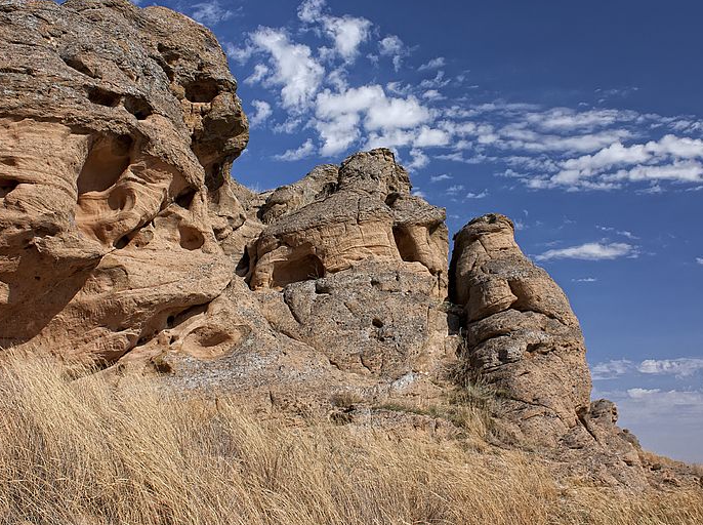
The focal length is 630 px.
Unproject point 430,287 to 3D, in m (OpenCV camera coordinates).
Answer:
(1.82, 0.58, 14.38)

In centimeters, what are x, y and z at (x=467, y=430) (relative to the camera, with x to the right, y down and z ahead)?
(188, 271, 1010)

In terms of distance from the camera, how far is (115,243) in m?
10.5

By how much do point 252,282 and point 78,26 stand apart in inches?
245

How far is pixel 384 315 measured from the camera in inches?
504

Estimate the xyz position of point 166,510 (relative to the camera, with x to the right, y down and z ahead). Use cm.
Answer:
(-150, 201, 514)

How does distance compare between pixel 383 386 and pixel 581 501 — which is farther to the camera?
pixel 383 386

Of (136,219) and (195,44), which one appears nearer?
(136,219)

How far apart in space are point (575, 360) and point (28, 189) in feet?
32.3

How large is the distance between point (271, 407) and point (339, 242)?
539 centimetres

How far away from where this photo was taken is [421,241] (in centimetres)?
1562

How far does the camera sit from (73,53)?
10754 millimetres

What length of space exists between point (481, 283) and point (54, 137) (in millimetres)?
8683

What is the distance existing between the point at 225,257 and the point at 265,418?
4030 millimetres

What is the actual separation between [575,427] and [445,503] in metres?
6.54

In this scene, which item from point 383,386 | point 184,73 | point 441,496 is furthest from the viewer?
point 184,73

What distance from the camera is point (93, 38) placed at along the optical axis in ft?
36.8

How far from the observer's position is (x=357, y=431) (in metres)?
9.31

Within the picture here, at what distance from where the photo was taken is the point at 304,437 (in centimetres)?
762

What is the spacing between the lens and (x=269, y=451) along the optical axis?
670 cm

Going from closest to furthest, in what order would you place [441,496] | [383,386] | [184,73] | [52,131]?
1. [441,496]
2. [52,131]
3. [383,386]
4. [184,73]

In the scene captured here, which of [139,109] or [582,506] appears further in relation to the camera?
[139,109]

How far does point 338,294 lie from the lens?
13.2 meters
